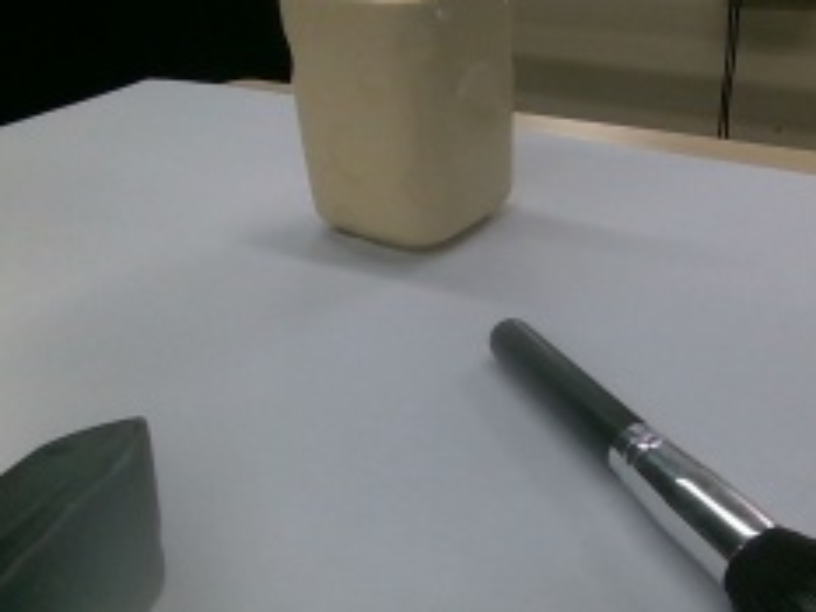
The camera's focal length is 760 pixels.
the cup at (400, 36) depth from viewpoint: 12 inches
